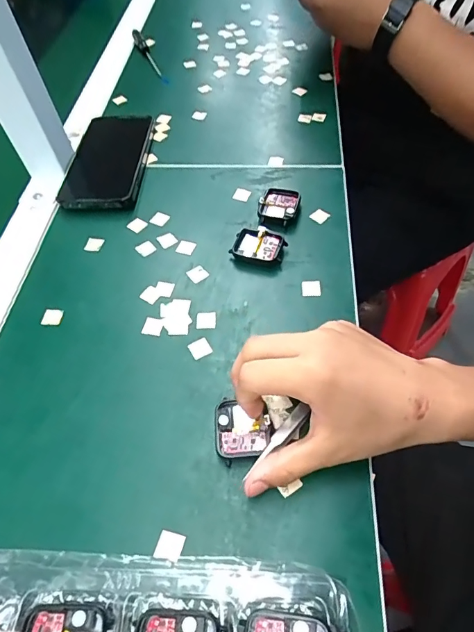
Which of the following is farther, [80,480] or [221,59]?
[221,59]

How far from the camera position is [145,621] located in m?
0.208

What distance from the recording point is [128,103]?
568 millimetres

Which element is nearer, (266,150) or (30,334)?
(30,334)

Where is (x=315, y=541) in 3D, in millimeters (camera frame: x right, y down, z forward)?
(49, 140, 248)

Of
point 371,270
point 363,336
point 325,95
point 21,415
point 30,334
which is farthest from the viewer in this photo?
point 371,270

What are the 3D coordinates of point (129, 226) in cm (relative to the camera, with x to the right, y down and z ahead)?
(-10.5, -8.7, 42.5)

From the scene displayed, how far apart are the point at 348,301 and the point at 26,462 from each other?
273 millimetres

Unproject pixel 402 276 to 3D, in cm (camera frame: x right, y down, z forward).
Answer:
(28.8, -6.7, 71.4)

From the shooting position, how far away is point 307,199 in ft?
1.400

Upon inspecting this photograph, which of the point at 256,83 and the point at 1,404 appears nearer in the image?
the point at 1,404

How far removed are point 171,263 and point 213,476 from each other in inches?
7.92

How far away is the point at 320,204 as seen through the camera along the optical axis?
1.397 feet

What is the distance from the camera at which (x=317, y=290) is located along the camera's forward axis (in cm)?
36.1

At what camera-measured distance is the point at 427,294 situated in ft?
3.008

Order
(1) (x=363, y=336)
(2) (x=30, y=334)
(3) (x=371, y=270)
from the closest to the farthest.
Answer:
(1) (x=363, y=336), (2) (x=30, y=334), (3) (x=371, y=270)

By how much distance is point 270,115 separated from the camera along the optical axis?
53.5 centimetres

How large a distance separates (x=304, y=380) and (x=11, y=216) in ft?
1.208

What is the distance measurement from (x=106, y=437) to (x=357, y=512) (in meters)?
0.180

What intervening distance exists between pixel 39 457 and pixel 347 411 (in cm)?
21.4

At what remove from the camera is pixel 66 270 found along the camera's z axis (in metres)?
0.395

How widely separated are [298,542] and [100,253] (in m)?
0.304

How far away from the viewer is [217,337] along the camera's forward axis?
0.342 meters
